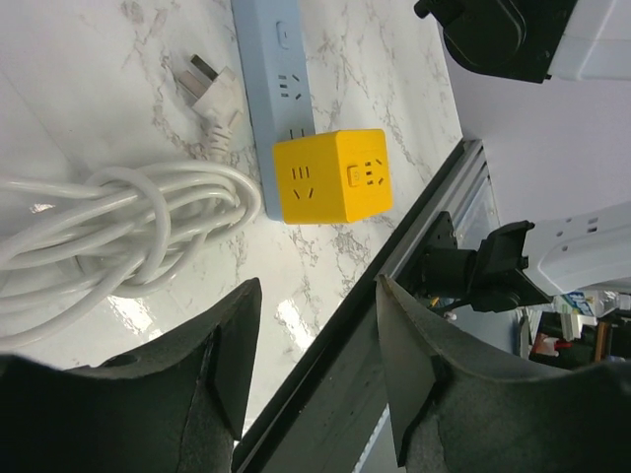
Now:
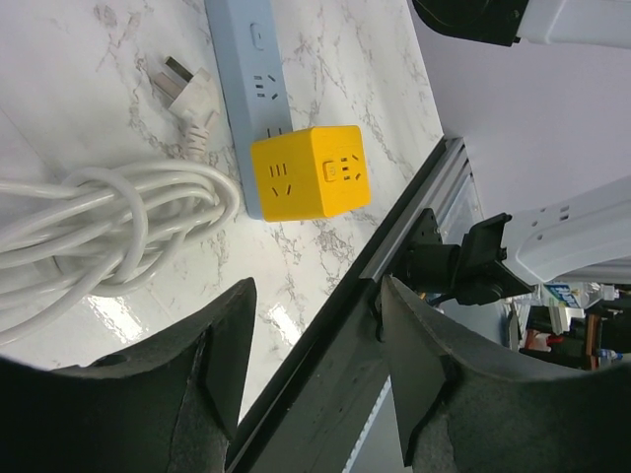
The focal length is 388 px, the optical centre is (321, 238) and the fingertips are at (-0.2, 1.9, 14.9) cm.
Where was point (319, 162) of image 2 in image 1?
[343, 166]
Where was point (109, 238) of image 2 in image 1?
[131, 239]
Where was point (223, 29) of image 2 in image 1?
[248, 27]
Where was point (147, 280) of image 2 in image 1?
[167, 281]
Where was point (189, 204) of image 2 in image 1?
[210, 205]
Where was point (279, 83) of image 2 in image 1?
[303, 83]
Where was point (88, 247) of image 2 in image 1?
[110, 247]
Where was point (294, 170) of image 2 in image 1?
[317, 174]
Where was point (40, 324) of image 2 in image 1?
[62, 324]
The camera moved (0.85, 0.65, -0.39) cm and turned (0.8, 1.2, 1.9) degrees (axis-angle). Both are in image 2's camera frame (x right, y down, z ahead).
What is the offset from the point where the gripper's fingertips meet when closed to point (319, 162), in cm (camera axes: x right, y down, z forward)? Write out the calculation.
Same point in image 1: (343, 166)
Lens distortion: small
With the camera's turn undone = (343, 166) rotated by (-0.8, -1.2, -1.9) degrees = (333, 171)
Parallax in x = 333 - 319 = 14 px
Pixels from centre = 333 - 321 = 12 px
Depth = (focal length * move right - pixels from centre * move ahead) / parallax = (388 * 0.85 - 12 * (-0.39)) / 14 = (329.8 - (-4.68)) / 14 = 334.48 / 14 = 23.9 cm
Right of the camera = (x - centre x) * depth / focal length = (319 - 321) * 23.9 / 388 = -0.1 cm
Down from the camera = (y - centre y) * depth / focal length = (162 - 238) * 23.9 / 388 = -4.7 cm
From the fingertips = (right, down, depth) - fingertips = (-0.1, -4.7, 23.9) - (-0.2, 1.9, 14.9) = (0.1, -6.6, 9.0) cm
Between the fingers? no
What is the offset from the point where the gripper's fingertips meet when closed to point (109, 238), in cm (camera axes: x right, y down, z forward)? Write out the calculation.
Same point in image 1: (131, 239)
Lens distortion: small, but the parallax is too slight for a reliable depth
Depth ≈ 21.7 cm
Right of the camera = (x - centre x) * depth / focal length = (109 - 321) * 21.7 / 388 = -11.9 cm
Down from the camera = (y - centre y) * depth / focal length = (238 - 238) * 21.7 / 388 = 0.0 cm
From the fingertips = (right, down, depth) - fingertips = (-11.9, 0.0, 21.7) - (-0.2, 1.9, 14.9) = (-11.7, -1.9, 6.8) cm
Between the fingers? no
